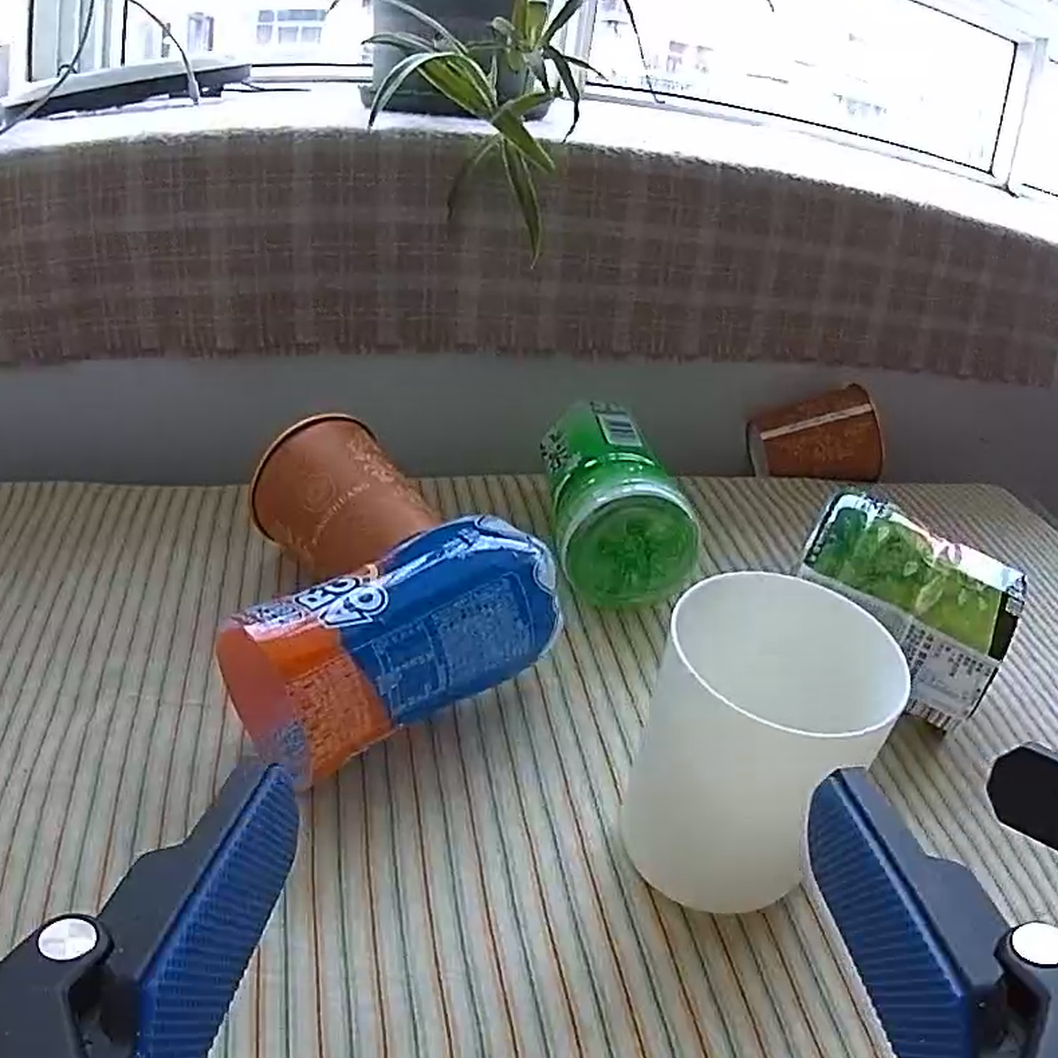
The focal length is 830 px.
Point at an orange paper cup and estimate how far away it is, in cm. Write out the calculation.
Pixel: (329, 495)
Edge pixels: (280, 544), (387, 456)
Span in pixels = √((387 - 280)² + (544 - 456)²) = 139 px
Physical span ≈ 6.2 cm
Depth = focal length × physical span / span in pixels = 830 × 6.2 / 139 = 37.0 cm
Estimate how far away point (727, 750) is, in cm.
21.7
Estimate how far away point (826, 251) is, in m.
0.496
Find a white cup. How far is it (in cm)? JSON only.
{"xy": [783, 688], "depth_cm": 27.3}
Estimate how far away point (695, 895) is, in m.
0.255
